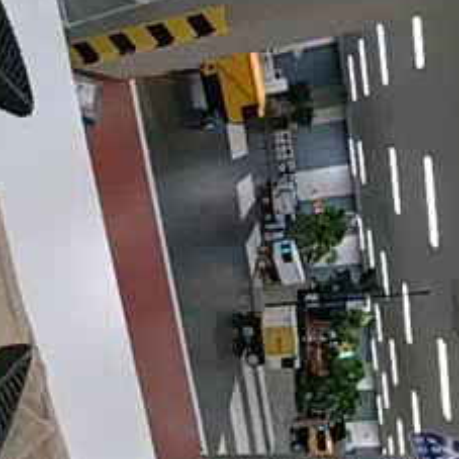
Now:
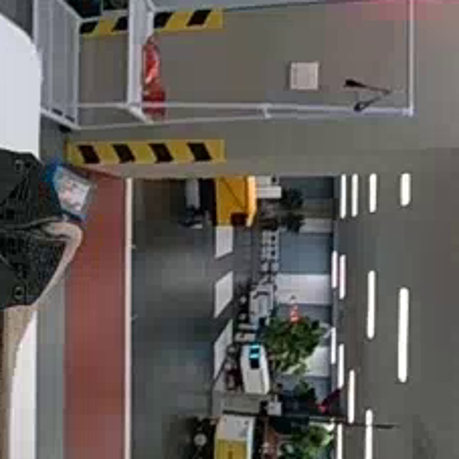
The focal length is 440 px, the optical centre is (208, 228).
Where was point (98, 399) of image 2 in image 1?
[147, 299]
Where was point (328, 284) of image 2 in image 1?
[348, 173]
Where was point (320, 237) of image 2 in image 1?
[333, 126]
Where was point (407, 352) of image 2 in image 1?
[437, 220]
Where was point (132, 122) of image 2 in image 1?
[124, 5]
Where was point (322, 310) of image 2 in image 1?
[345, 199]
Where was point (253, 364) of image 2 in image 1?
[286, 258]
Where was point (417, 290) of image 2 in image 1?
[441, 154]
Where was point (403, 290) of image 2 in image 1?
[426, 158]
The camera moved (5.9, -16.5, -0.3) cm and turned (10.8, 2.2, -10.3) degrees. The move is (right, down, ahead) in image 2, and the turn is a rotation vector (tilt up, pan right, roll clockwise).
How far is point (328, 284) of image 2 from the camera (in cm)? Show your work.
In image 1: (348, 173)
Lens distortion: small
Corrected for the turn = (348, 173) rotated by (-10.8, -2.2, 10.3) degrees = (330, 280)
Shift in y = 280 - 284 = -4 px, too small to triangulate
Estimated depth ≈ 1428.5 cm
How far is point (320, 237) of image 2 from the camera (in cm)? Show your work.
In image 1: (333, 126)
Lens distortion: small
Corrected for the turn = (333, 126) rotated by (-10.8, -2.2, 10.3) degrees = (321, 232)
Shift in y = 232 - 237 = -5 px, too small to triangulate
Estimated depth ≈ 1432.4 cm
